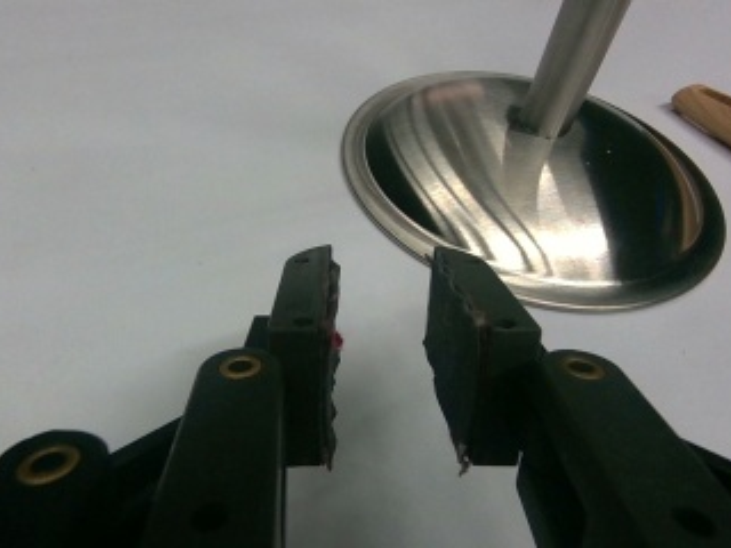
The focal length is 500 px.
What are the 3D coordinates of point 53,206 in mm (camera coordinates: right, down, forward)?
(-107, -23, 164)

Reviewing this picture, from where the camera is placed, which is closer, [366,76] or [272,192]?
[272,192]

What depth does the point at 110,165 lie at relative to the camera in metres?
0.181

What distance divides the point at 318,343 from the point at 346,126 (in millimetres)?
158

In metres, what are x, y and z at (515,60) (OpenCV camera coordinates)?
(0.080, -0.115, 0.270)

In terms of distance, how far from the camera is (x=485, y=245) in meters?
0.170

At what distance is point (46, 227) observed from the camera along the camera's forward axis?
0.515 feet

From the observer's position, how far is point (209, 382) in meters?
0.067

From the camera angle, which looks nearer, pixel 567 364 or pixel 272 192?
pixel 567 364

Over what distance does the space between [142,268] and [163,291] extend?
1.2 cm

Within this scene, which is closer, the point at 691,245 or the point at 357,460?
the point at 357,460

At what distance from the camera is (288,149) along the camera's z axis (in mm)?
199

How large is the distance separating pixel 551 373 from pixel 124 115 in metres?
0.201

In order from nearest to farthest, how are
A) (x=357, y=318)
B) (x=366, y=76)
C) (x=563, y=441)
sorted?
1. (x=563, y=441)
2. (x=357, y=318)
3. (x=366, y=76)

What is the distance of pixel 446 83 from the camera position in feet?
0.773

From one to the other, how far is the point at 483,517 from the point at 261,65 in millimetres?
218

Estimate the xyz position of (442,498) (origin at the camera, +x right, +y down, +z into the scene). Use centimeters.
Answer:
(1.7, 5.2, 11.5)

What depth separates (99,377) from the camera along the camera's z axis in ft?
0.410

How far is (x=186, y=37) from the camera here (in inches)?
9.96

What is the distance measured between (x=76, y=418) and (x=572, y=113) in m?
0.183

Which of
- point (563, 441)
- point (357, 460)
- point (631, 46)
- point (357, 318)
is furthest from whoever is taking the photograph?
point (631, 46)

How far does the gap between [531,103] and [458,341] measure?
132 mm

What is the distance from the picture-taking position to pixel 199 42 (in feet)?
0.823
